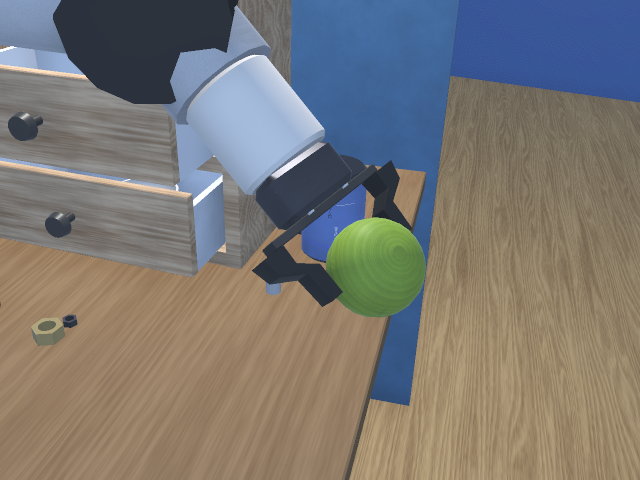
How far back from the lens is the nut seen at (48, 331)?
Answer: 62.0 centimeters
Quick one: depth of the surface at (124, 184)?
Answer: 67.7 centimeters
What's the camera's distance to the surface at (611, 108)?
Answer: 356.6 centimeters
